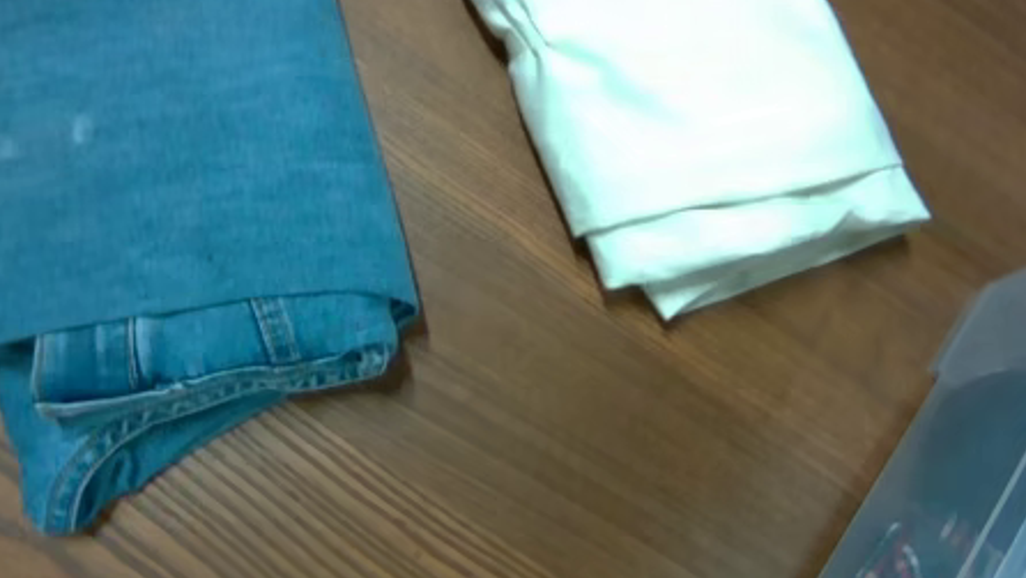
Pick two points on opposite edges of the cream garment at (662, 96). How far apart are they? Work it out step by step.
Real span ~ 16.6 cm
Edges: (539, 151), (833, 20)
Span in the image = sqrt((833 - 539)**2 + (151 - 20)**2) = 322 px
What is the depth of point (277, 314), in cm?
29.7
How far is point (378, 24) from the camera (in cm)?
37.7
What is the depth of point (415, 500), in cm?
34.5
